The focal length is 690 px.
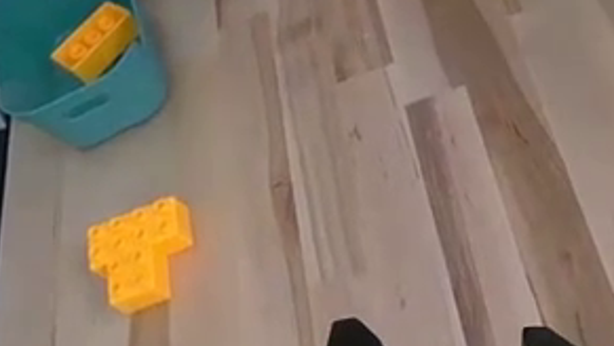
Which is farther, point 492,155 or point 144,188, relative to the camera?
point 144,188

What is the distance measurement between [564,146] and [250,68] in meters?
0.26

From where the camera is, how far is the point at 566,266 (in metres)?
0.37

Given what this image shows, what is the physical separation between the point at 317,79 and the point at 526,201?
0.630 ft

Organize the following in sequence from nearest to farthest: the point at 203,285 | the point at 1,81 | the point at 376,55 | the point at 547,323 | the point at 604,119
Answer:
the point at 547,323, the point at 604,119, the point at 203,285, the point at 376,55, the point at 1,81

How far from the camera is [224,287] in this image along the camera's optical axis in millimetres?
459

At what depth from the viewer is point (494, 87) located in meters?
0.46

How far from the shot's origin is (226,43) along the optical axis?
581 mm

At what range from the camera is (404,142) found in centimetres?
46.2

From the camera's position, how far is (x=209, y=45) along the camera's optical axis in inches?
23.15

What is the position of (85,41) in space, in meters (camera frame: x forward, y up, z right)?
(0.606, 0.102, -0.169)

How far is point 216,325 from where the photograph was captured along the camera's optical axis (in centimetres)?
44.6

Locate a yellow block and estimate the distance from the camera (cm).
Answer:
(140, 252), 47.3 cm

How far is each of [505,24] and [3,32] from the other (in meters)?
0.39

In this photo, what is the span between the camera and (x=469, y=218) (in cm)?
41.3

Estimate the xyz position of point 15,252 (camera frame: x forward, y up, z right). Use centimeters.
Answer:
(54.7, -5.9, -20.4)

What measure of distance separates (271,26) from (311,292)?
23.7 cm

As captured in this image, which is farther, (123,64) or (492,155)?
(123,64)
